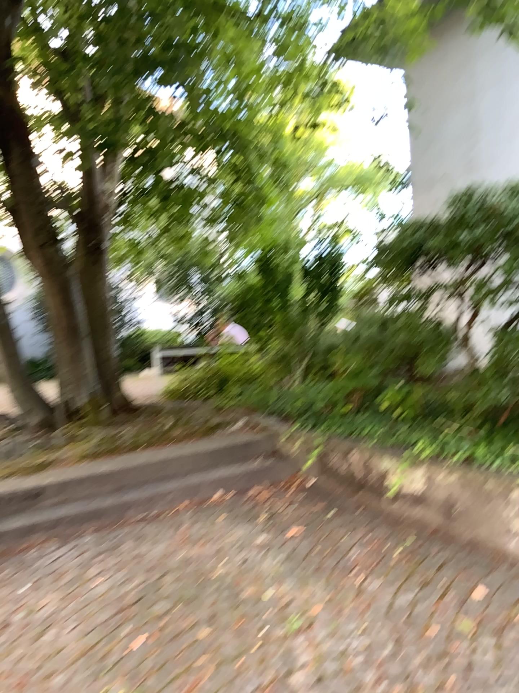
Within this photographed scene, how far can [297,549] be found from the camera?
296cm

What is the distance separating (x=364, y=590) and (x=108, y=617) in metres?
1.12

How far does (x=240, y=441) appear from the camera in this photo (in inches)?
183

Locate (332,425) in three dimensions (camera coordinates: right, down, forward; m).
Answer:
(0.56, 0.65, 4.32)

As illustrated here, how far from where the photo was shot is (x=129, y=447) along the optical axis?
181 inches

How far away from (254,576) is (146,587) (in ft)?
1.70

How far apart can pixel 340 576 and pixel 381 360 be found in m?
2.31

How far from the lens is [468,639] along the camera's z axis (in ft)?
6.82

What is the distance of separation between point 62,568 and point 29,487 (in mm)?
997

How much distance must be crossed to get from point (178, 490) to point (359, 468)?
4.29 ft

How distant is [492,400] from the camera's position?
3275 millimetres

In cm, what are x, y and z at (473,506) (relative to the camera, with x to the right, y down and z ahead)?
(118, 92, 316)

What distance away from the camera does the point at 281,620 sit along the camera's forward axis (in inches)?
91.4

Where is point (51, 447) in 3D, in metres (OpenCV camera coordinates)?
(-1.68, 0.87, 4.66)

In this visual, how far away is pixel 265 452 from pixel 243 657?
8.37 feet

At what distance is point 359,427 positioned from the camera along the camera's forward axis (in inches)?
163

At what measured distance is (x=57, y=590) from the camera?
279 cm

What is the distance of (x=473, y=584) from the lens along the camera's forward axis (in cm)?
246
